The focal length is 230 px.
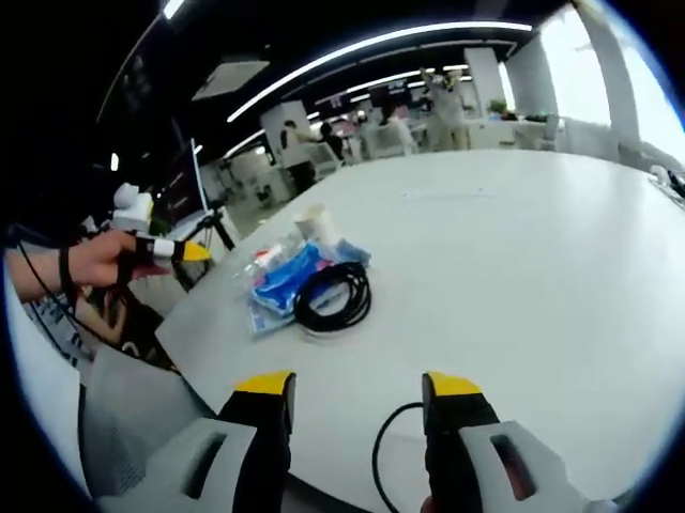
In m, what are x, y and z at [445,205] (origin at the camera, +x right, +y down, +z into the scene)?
(0.202, -0.133, 0.453)

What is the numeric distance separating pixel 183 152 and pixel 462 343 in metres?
0.83

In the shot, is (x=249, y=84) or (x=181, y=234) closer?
(x=181, y=234)

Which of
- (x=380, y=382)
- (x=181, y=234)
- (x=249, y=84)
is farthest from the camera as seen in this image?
(x=249, y=84)

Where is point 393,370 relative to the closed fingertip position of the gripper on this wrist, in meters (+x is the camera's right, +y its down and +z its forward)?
(0.028, 0.048, 0.078)

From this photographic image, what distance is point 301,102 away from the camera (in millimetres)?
4474

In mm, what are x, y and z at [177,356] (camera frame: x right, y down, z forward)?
(-342, 175, 314)

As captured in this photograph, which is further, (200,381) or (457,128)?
(457,128)

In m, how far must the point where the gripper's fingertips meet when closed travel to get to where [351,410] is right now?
0.10

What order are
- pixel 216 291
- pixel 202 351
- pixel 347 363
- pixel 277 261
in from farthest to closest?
pixel 216 291, pixel 277 261, pixel 202 351, pixel 347 363

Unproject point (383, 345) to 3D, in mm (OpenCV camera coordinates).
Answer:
(33, 86, 234)

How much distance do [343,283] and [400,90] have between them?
336.1 centimetres

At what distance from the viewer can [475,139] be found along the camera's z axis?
7.708ft

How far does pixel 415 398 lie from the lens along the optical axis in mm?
174

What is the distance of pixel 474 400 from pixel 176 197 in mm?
934

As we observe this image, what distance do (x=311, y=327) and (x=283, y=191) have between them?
409.3 cm

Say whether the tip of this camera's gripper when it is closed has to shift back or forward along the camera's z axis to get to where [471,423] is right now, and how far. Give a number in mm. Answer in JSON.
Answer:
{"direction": "back", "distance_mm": 71}

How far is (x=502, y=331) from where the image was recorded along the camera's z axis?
0.19 meters

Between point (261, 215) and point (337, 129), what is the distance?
201.4 centimetres

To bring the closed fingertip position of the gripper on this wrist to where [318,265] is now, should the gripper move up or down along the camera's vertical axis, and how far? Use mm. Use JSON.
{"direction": "up", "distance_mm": 57}

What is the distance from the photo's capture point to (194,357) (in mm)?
300

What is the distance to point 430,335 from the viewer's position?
0.23 meters

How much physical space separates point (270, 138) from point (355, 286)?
570.1 cm

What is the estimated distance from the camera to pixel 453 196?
1.590 ft

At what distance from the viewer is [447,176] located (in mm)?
609

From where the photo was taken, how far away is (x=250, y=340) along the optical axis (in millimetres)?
300
